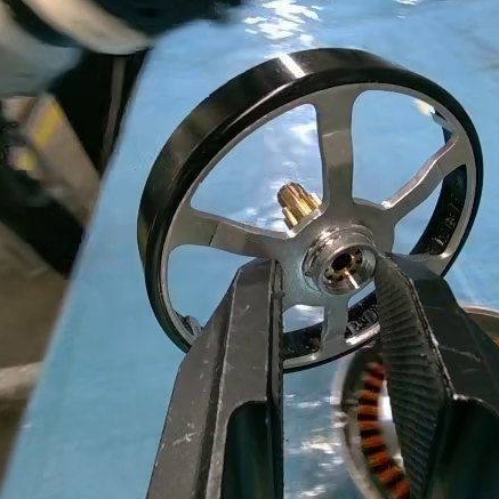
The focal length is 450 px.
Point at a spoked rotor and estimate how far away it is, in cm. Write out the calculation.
Location: (333, 235)
Endpoints: (205, 101), (369, 280)
Size in the image = √((369 - 205)² + (280 - 101)²) = 243 px
True size ≈ 5.6 cm
Depth = focal length · true size / size in the image = 450 · 5.6 / 243 = 10.4 cm
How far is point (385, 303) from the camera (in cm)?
9.1
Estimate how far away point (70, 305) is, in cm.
27.3
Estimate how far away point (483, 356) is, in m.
0.065
